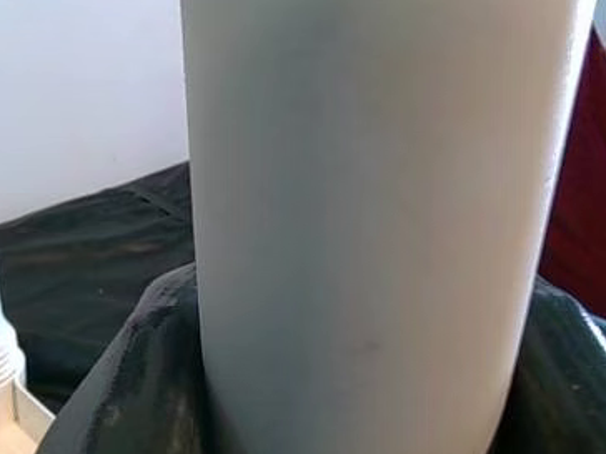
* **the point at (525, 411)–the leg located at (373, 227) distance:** 2.5 cm
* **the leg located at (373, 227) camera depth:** 5.7 cm
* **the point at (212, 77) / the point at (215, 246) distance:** 1.5 cm
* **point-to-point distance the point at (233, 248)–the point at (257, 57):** 1.7 cm
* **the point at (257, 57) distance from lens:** 5.7 cm
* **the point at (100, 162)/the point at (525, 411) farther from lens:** the point at (100, 162)
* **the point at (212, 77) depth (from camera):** 6.1 cm
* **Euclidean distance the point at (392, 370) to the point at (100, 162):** 76.2 cm
